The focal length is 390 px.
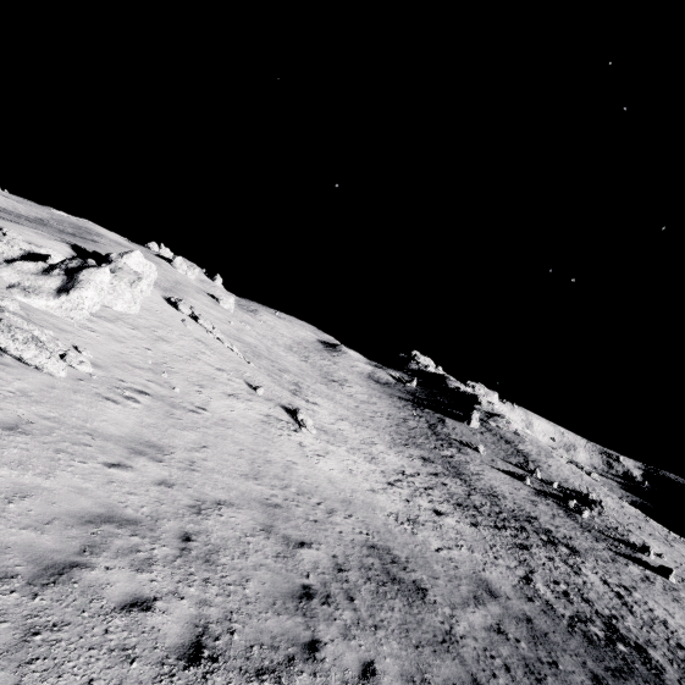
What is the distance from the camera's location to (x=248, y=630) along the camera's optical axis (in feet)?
21.3

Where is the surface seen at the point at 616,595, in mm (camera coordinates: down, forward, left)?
(14478, 22643, -15640)

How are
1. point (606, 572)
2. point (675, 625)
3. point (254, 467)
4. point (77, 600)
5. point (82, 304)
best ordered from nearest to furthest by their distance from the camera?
point (77, 600)
point (254, 467)
point (82, 304)
point (675, 625)
point (606, 572)

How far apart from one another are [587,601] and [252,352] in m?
34.0

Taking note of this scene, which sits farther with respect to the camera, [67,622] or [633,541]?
[633,541]

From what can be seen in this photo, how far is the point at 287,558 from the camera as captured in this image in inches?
381

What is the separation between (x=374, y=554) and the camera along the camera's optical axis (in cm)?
1301

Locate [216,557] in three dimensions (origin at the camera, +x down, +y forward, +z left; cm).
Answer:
(431, 798, 252)

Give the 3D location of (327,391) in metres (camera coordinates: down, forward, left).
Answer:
(6.78, 53.98, 2.02)

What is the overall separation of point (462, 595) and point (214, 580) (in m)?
9.88

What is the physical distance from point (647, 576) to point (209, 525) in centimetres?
3802

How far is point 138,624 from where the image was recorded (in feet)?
17.6

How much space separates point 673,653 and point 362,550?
16.3 metres

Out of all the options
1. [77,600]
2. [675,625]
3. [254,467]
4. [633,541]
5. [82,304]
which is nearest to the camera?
[77,600]

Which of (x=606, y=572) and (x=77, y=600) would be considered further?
(x=606, y=572)

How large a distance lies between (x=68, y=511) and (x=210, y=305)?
172 feet

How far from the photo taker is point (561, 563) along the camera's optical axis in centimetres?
2425

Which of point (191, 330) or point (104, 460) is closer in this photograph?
point (104, 460)

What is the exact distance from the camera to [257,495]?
490 inches

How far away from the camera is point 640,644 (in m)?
16.9

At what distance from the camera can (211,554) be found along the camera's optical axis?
7.96 m

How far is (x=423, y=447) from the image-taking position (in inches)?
1904

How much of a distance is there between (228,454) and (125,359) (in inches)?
248
